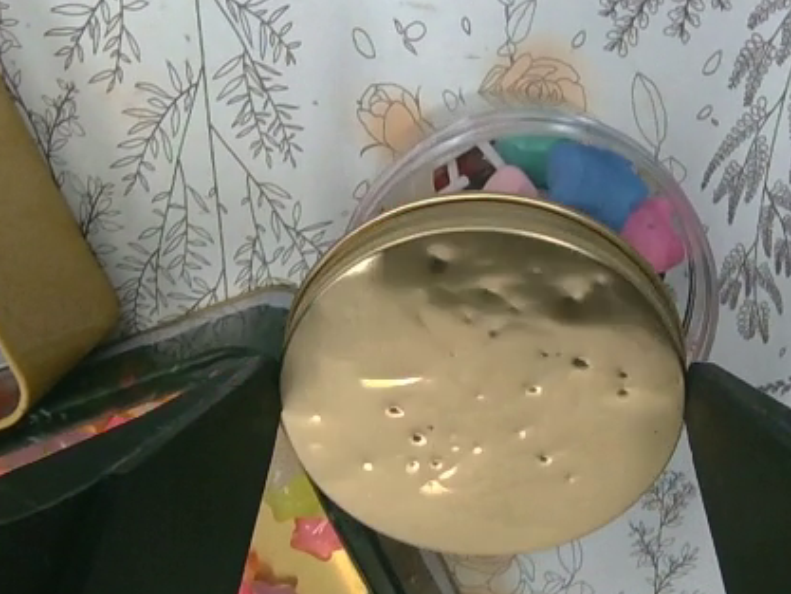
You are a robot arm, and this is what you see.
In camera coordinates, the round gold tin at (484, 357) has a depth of 139 mm.
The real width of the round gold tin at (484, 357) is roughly 76 mm.
